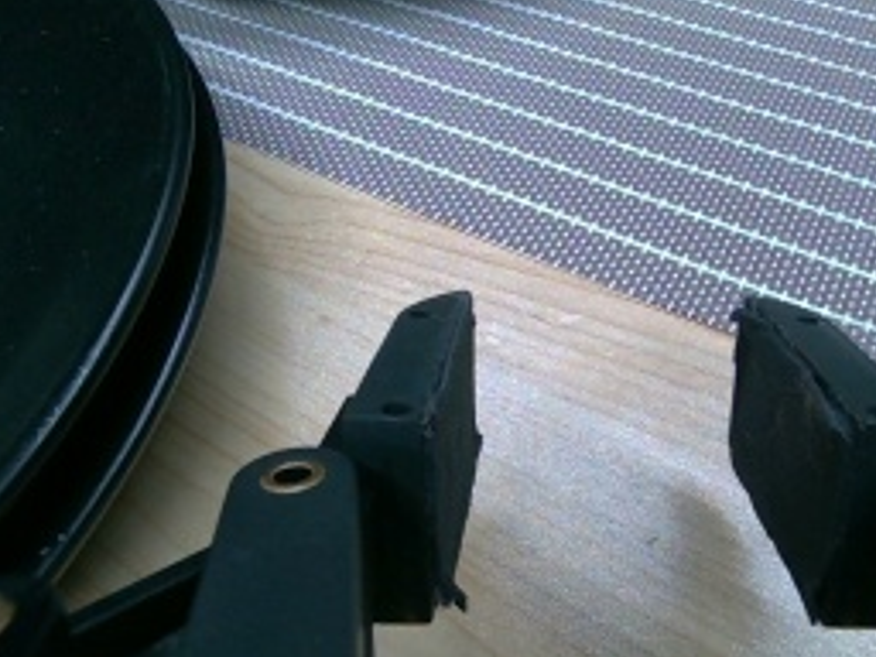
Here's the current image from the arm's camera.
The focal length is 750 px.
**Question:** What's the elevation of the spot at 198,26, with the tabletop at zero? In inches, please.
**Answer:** It's 0.0 in up.

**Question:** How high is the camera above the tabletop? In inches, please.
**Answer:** It's 4.4 in up.

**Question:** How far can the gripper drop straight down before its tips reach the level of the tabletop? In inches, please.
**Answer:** The drop is 0.6 in.

